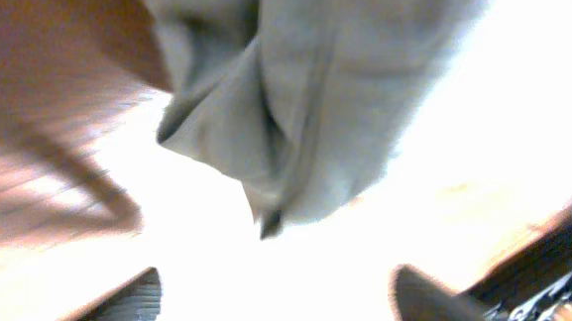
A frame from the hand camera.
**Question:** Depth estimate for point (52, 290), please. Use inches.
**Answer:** 3.8

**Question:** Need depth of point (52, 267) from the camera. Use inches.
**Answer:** 3.7

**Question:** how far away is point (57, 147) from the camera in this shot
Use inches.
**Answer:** 3.0

